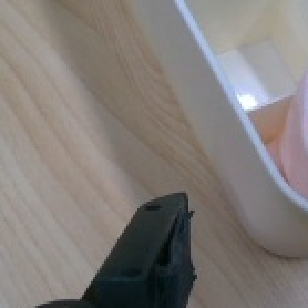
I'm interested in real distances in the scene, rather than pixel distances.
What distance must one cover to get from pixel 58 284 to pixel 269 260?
8.9 centimetres

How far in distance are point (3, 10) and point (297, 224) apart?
18.6 cm

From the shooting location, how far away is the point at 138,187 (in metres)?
0.22

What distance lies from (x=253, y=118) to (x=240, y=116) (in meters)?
0.04

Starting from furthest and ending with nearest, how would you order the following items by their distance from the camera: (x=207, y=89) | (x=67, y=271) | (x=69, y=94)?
(x=69, y=94) > (x=67, y=271) > (x=207, y=89)

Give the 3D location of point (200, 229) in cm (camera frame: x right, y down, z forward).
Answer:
(2.1, 3.3, 21.2)

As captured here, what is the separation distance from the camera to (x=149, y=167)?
0.739 ft

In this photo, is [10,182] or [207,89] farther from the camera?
[10,182]

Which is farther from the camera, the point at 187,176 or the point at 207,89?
the point at 187,176

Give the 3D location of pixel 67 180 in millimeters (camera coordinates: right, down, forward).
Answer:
(-36, 12, 223)

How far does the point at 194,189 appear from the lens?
0.724 ft

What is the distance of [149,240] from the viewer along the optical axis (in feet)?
0.27

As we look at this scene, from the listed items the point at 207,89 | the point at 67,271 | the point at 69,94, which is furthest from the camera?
the point at 69,94

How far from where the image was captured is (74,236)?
0.21m

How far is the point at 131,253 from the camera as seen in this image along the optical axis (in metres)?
0.08

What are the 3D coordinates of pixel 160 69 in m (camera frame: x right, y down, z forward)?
(0.005, -0.041, 0.247)

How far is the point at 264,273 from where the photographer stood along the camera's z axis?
203 mm

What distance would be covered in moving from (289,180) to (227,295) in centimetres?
6.2

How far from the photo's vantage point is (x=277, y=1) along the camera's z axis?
225 millimetres

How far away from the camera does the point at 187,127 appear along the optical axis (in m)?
0.23

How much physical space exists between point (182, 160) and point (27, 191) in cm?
6.8

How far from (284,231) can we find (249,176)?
24 millimetres

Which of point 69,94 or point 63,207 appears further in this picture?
point 69,94
